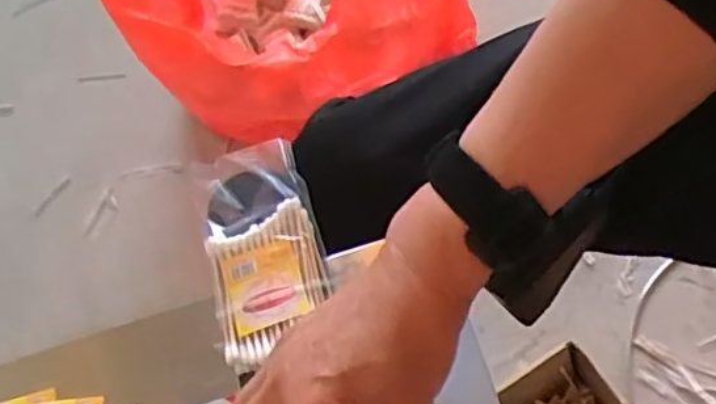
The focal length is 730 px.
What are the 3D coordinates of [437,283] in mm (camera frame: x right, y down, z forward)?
(35, 36, 320)

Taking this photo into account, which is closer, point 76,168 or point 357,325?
point 357,325

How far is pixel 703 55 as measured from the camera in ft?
0.94

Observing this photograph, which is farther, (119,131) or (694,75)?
(119,131)

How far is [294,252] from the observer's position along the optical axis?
16.03 inches

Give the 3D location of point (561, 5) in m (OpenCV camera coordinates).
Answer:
(0.086, -0.082, 0.299)

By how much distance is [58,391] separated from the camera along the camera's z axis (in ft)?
1.33

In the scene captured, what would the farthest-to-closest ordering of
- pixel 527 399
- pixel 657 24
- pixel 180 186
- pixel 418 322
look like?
pixel 180 186, pixel 527 399, pixel 418 322, pixel 657 24

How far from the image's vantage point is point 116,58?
3.489 feet

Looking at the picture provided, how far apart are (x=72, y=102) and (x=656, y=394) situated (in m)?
0.90

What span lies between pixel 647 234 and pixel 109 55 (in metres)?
0.87

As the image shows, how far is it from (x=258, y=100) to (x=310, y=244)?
0.53m

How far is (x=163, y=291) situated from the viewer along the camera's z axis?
3.359 ft

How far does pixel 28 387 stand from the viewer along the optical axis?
0.41m

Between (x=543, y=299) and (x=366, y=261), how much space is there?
0.349ft

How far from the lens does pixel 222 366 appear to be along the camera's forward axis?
0.40m

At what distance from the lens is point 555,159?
1.009ft

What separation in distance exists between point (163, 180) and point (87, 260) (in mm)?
137

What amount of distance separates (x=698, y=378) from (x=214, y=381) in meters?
0.60

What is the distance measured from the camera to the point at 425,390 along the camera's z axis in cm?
32.8

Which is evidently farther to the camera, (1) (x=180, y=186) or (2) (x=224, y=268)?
(1) (x=180, y=186)

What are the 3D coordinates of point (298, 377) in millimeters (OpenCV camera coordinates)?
(-25, 75, 324)

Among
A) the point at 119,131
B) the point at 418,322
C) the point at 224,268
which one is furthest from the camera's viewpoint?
the point at 119,131
